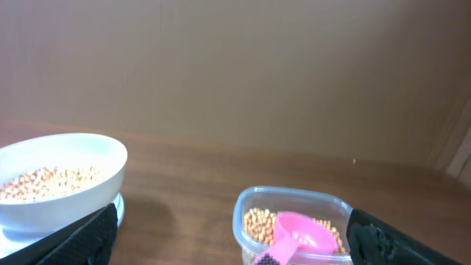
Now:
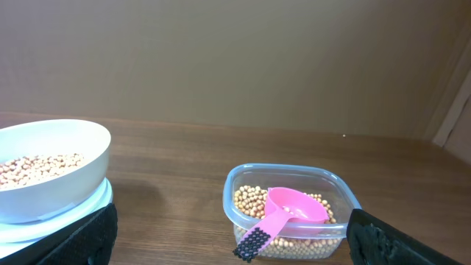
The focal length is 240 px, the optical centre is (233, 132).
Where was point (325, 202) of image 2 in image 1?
[334, 230]
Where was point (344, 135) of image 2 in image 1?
[354, 161]
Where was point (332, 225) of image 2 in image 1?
[341, 255]
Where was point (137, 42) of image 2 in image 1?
[156, 62]
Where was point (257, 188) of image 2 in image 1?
[267, 211]
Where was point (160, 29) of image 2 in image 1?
[178, 50]
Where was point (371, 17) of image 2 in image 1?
[383, 46]
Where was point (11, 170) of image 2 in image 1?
[31, 180]
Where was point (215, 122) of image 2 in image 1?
[226, 141]
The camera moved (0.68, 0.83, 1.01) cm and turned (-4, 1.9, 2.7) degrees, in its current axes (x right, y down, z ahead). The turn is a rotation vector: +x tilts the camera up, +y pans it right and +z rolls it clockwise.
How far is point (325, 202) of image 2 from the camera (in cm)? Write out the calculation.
Same point in image 1: (334, 230)
Lens distortion: small
Without the rotation = (334, 230) rotated by (4, -1.9, -2.7) degrees = (326, 205)
Parallax in y = 205 - 202 = 3 px, too small to triangulate
Estimated depth ≈ 32.9 cm
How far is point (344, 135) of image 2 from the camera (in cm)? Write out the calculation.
Same point in image 1: (354, 161)
Lens distortion: small
Without the rotation = (354, 161) rotated by (4, -1.9, -2.7) degrees = (344, 138)
Parallax in y = 138 - 135 = 3 px, too small to triangulate
Estimated depth ≈ 63.5 cm
